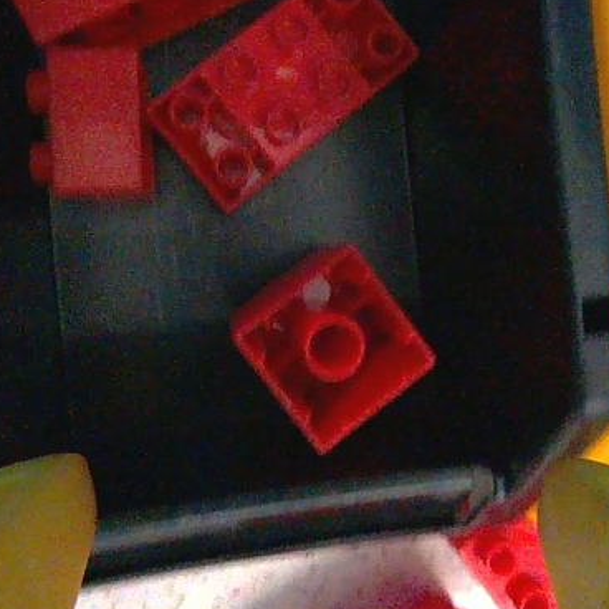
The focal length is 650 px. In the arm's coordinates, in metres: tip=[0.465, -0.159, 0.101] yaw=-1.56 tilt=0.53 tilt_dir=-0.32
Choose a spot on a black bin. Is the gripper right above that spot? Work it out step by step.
Black bin: at (571, 191)
Where the gripper would land: (260, 388)
Error right in the image ~ 0.044 m
Error up in the image ~ 0.046 m
Image right, in the arm's axes = (cos(yaw), sin(yaw)) = (cos(-1.56), sin(-1.56)) = (0.011, -1.000)
Image up, in the arm's axes = (-sin(yaw), cos(yaw)) = (1.000, 0.011)
Move = error right * image right + error up * image up = 0.044 * (0.011, -1.000) + 0.046 * (1.000, 0.011) = (0.046, -0.043) m
Target = tip + move = (0.465, -0.159) + (0.046, -0.043) = (0.511, -0.202) m
Length of the move = sqrt(0.046**2 + (-0.043)**2) = 0.063 m
Lined up (within 0.02 m)? 0.063 >= 0.02, so no
